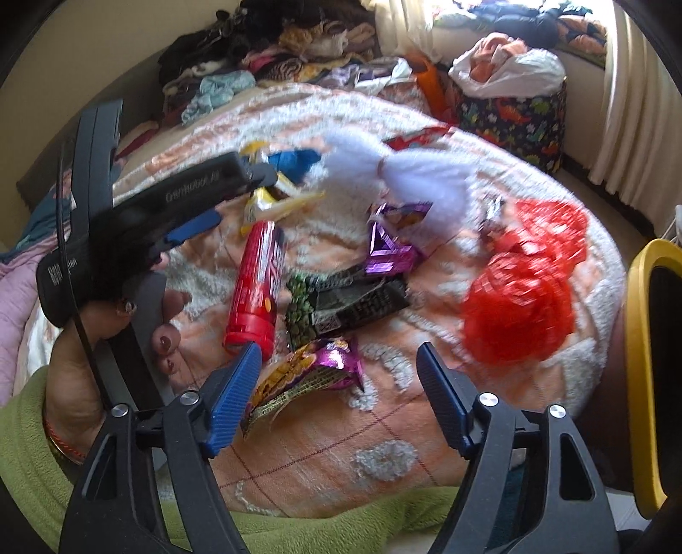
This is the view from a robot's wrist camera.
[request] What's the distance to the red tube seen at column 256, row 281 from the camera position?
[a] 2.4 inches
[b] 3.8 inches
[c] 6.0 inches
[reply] c
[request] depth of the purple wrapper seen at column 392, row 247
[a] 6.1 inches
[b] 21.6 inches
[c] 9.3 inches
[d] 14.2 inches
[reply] a
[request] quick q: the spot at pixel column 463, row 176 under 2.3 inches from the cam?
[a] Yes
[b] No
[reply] b
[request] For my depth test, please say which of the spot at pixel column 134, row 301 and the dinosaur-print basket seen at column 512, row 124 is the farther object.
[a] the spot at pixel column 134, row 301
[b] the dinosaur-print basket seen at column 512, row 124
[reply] b
